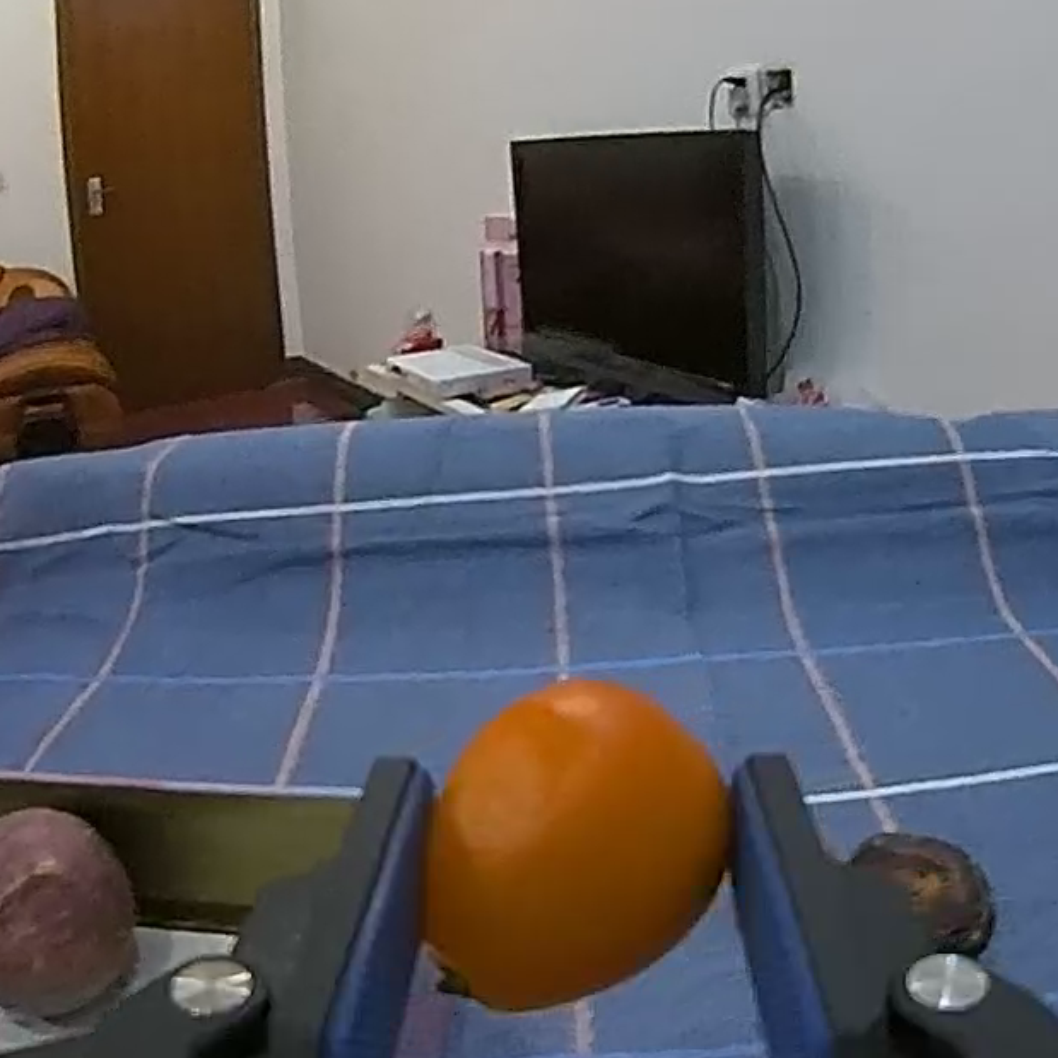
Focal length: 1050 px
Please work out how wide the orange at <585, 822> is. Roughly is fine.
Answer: 4 cm
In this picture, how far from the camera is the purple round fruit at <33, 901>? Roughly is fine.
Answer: 19 cm
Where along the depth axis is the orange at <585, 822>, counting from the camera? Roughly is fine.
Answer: 11 cm
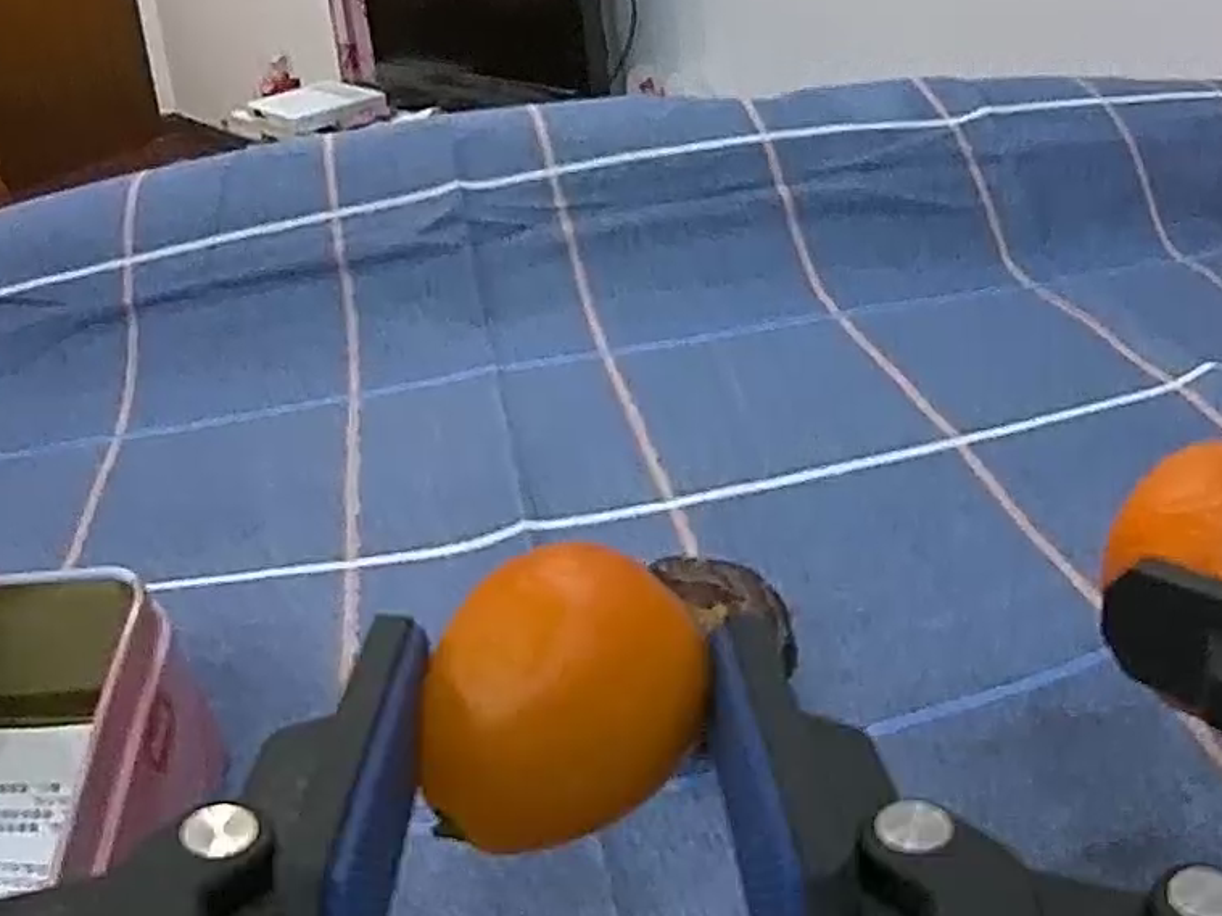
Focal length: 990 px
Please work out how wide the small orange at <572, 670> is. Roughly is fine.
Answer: 4 cm
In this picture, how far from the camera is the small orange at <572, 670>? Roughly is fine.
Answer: 11 cm
